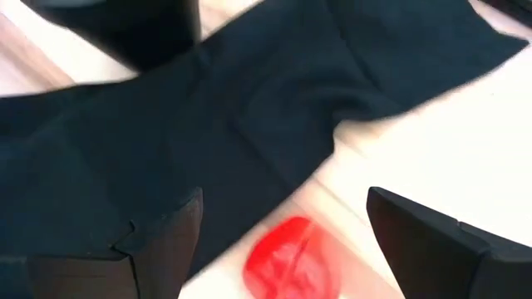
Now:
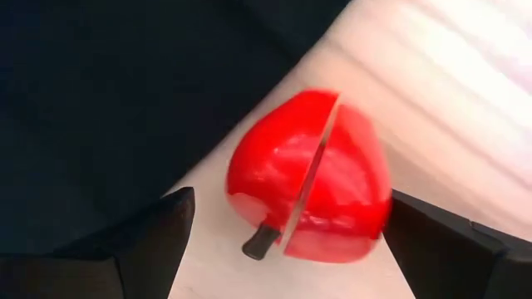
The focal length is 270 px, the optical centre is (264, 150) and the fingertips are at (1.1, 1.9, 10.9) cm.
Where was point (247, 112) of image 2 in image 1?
[258, 220]
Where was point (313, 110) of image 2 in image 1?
[296, 228]
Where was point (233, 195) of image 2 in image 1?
[247, 276]
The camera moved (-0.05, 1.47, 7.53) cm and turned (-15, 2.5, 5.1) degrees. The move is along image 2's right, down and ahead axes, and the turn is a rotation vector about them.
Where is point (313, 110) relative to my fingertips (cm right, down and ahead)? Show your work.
Match in image 1: (296, 228)
Lens distortion: small
With the camera's turn undone = (296, 228) rotated by (15, -2.5, -5.1) degrees = (287, 153)
Disparity in y = 153 - 110 = 43 px
Pixels from centre = 153 - 150 = 3 px
Depth = (focal length · move down - pixels from centre · move ahead) / disparity = (270 · 1.47 - 3 · 7.53) / 43 = (396.9 - 22.59) / 43 = 374.31 / 43 = 8.7 cm
Right of the camera = (x - centre x) · depth / focal length = (313 - 264) · 8.7 / 270 = 1.6 cm
Down from the camera = (y - centre y) · depth / focal length = (110 - 150) · 8.7 / 270 = -1.3 cm
From the fingertips = (right, down, depth) - fingertips = (1.6, -1.3, 8.7) - (1.1, 1.9, 10.9) = (0.5, -3.2, -2.2) cm
If I closed now, would that point be between the fingertips? no
